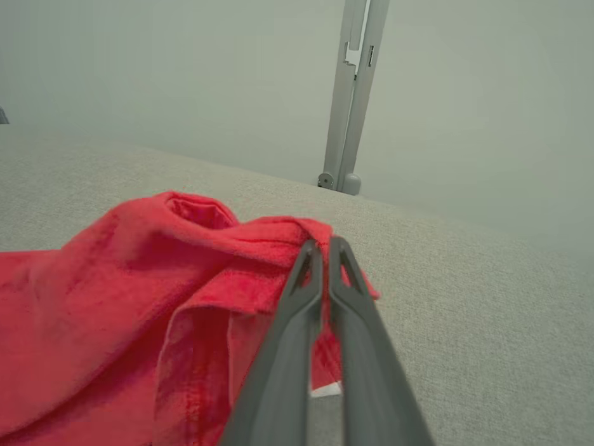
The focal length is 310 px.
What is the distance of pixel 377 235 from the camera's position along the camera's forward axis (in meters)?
0.329

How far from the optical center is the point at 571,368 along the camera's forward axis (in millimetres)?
217

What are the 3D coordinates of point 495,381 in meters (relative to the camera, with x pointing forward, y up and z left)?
(0.205, -0.109, -0.136)

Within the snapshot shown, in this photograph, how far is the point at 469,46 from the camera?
518 mm

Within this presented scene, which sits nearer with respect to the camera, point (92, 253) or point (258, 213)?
point (92, 253)

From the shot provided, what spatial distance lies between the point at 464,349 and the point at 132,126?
0.877 metres

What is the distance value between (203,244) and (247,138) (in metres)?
0.667

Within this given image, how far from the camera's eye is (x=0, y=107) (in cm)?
92.6

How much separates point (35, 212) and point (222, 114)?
485 millimetres

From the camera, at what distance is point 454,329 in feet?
0.775

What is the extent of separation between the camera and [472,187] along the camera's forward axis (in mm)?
650

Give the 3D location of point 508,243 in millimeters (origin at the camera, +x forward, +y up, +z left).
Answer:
(345, -24, -242)

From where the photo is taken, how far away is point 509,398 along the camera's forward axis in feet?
0.644

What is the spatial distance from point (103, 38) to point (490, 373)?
3.008 ft

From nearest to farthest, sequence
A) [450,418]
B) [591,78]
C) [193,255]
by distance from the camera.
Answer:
1. [193,255]
2. [450,418]
3. [591,78]

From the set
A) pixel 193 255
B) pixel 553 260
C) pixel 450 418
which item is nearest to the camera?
pixel 193 255

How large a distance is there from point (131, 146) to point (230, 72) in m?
0.305

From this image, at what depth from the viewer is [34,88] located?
84.9cm

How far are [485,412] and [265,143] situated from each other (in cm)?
65.0

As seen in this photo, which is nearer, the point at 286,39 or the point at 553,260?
the point at 553,260

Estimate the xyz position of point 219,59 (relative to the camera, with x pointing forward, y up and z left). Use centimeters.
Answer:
(65.6, 34.0, 16.1)

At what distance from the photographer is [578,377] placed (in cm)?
21.1

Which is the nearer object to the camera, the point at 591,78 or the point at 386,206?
the point at 386,206
